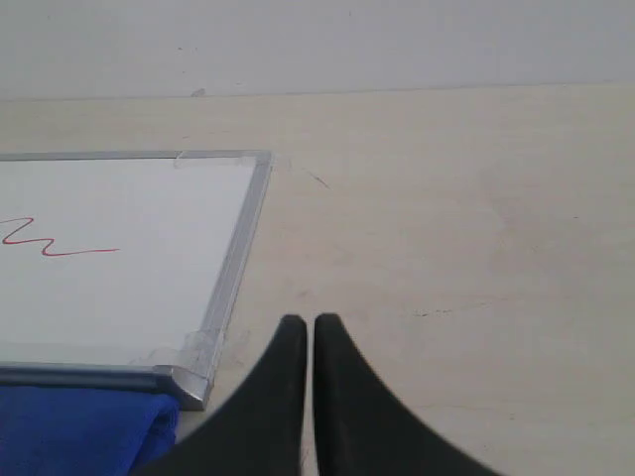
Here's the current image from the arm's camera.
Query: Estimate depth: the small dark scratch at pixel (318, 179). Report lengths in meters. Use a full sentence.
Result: Seen from the camera, the small dark scratch at pixel (318, 179) lies at a depth of 0.494 meters.
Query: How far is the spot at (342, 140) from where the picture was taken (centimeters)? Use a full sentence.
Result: From the viewpoint of this photo, the spot at (342, 140) is 55.9 centimeters away.
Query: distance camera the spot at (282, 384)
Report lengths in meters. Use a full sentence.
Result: In this image, the depth of the spot at (282, 384) is roughly 0.084 meters.
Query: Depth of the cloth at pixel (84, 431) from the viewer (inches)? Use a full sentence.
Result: The cloth at pixel (84, 431) lies at roughly 10.0 inches from the camera.
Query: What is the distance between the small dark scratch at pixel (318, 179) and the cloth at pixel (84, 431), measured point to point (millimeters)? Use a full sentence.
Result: The distance of the small dark scratch at pixel (318, 179) from the cloth at pixel (84, 431) is about 307 millimeters.
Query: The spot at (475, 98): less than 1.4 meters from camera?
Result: Yes
